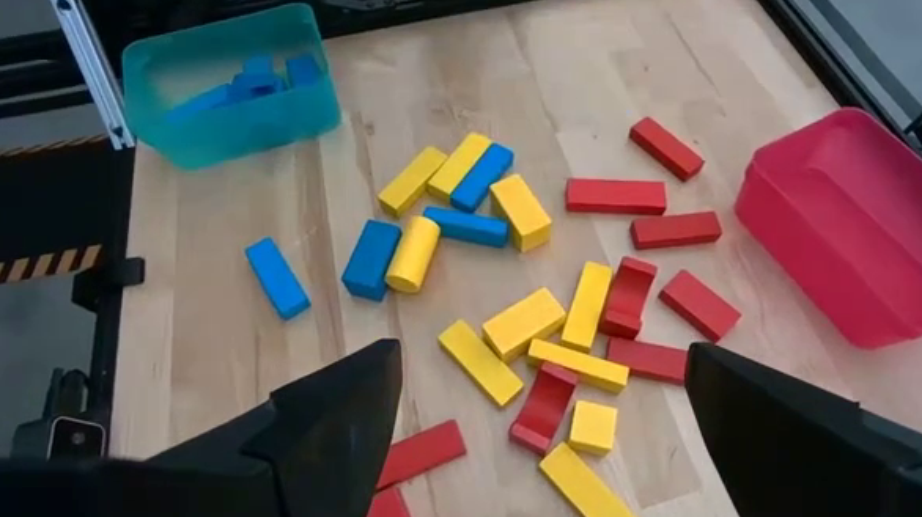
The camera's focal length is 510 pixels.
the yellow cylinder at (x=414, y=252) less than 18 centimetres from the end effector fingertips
no
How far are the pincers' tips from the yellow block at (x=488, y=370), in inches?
11.5
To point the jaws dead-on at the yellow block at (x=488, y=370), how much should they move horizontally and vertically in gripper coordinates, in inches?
0.8 left, 6.1 down
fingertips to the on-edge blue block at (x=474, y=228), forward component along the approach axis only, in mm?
332
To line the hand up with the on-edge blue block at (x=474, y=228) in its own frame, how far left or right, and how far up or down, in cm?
3.4 left, 6.6 down
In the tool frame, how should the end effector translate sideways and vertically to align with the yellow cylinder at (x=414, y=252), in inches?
3.3 left, 3.2 down
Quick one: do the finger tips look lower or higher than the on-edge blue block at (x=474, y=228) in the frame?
lower
